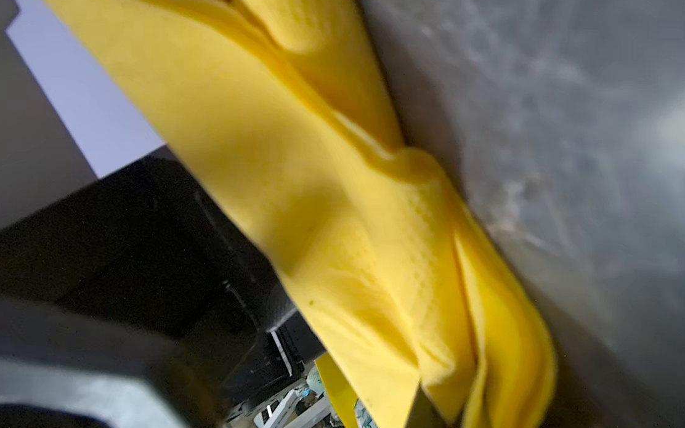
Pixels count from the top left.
From the look of it, the spot at (555, 170) is 3.2 cm from the camera.
Of the spot at (553, 166) and the spot at (482, 331), the camera is farther from the spot at (482, 331).
The distance between the lens and the spot at (506, 68) is 3.2 cm.
Along the depth axis, the spot at (443, 354) lies beyond the spot at (627, 218) by 3.6 cm.
The depth at the spot at (590, 125) is 2.6 cm.
